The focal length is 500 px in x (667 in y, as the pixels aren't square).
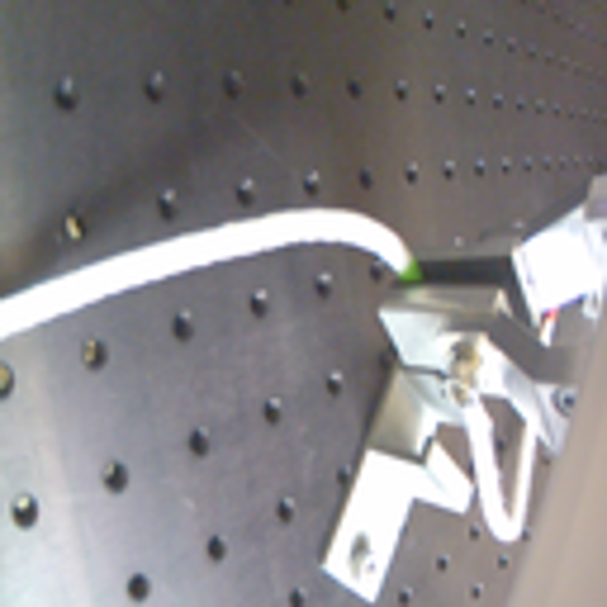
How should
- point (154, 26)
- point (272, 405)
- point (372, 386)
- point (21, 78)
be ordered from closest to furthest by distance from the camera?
point (21, 78) < point (154, 26) < point (272, 405) < point (372, 386)

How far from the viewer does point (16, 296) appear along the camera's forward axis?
0.10m

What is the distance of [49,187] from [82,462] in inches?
2.02

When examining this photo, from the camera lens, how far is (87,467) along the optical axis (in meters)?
0.11

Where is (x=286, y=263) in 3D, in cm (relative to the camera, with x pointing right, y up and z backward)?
(-0.4, 0.9, -15.1)

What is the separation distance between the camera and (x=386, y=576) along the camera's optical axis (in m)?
0.18

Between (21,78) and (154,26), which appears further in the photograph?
(154,26)

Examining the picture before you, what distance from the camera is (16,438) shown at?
0.10 meters

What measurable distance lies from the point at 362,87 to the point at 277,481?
0.11 metres

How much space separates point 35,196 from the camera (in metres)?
0.11

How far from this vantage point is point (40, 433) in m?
0.11

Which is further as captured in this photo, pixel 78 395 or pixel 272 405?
pixel 272 405

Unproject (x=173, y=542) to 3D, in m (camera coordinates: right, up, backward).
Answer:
(-0.034, -0.049, -0.127)

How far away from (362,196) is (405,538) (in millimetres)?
99

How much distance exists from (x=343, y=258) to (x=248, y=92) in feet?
0.17

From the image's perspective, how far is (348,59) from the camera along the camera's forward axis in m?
0.17

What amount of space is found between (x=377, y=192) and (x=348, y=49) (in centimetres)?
4.0

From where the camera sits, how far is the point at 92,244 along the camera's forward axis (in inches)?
4.57

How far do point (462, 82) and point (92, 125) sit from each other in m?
0.16

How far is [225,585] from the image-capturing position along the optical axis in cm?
13.6

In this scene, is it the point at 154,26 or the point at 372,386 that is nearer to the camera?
the point at 154,26

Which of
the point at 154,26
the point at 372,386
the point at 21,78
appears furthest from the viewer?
the point at 372,386

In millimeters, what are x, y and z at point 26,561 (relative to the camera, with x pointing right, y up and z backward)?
(-66, -47, -104)
